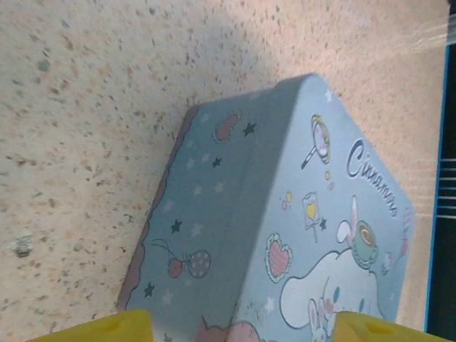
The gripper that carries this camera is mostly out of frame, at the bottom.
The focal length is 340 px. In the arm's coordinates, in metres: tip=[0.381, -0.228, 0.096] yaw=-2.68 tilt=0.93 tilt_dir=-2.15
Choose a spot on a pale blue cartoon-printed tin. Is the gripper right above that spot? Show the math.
Pale blue cartoon-printed tin: pixel (278, 229)
Where the gripper would land: (97, 273)
Error right in the image ≈ 0.033 m
Error up in the image ≈ 0.024 m
Image right, in the arm's axes = (cos(yaw), sin(yaw)) = (cos(-2.68), sin(-2.68)) = (-0.895, -0.445)
Image up, in the arm's axes = (-sin(yaw), cos(yaw)) = (0.445, -0.895)
Move = error right × image right + error up × image up = 0.033 × (-0.895, -0.445) + 0.024 × (0.445, -0.895) = (-0.019, -0.036) m
Target = tip + move = (0.381, -0.228) + (-0.019, -0.036) = (0.362, -0.264) m
Distance to move = √((-0.019)² + (-0.036)²) = 0.041 m
Lined up (within 0.02 m)? 0.041 ≥ 0.02, so no
